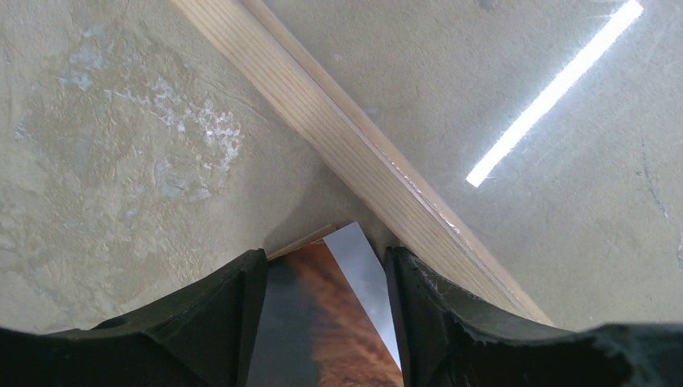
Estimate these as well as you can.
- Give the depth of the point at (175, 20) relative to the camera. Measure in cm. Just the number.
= 12.4
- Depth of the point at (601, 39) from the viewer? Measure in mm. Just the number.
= 118
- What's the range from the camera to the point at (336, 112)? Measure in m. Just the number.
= 0.121
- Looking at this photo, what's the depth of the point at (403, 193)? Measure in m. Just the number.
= 0.132
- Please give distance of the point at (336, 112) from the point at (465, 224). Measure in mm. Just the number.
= 71
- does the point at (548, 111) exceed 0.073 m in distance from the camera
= yes
